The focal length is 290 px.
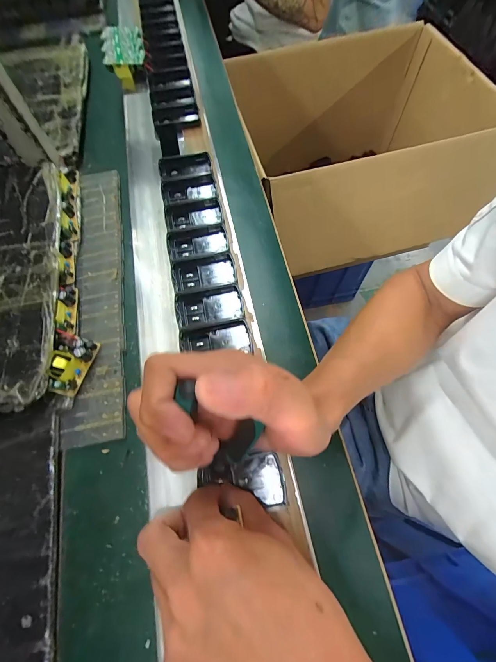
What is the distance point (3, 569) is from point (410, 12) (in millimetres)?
2105

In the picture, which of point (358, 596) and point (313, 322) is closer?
point (358, 596)

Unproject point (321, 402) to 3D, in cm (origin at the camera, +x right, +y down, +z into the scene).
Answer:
(5.3, 5.1, 20.7)

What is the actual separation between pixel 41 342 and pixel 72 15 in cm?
82.0

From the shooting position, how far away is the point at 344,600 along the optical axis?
25.8 centimetres

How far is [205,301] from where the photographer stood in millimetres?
317

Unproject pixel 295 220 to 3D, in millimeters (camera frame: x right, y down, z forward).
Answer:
(91, -211, 555)

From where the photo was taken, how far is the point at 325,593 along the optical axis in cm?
15.2

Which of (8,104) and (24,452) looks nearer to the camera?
(24,452)

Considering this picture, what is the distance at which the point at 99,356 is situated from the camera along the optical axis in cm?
34.0

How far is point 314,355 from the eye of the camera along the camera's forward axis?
13.93 inches

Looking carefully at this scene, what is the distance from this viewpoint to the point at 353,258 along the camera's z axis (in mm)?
607

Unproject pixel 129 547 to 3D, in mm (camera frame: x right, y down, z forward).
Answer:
(-114, 207, 277)

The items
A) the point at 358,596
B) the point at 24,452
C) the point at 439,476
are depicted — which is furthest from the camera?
the point at 439,476

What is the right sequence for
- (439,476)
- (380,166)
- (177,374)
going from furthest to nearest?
1. (380,166)
2. (439,476)
3. (177,374)

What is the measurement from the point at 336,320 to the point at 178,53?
1.762 feet

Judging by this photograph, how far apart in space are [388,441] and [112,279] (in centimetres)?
41.1

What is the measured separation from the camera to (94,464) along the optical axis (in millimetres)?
302

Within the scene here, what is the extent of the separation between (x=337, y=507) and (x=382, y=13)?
1744 mm

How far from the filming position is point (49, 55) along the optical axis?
1.850ft

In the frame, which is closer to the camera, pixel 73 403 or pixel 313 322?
pixel 73 403

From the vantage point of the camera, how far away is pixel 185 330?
11.51 inches

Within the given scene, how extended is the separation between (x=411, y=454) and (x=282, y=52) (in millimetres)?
782
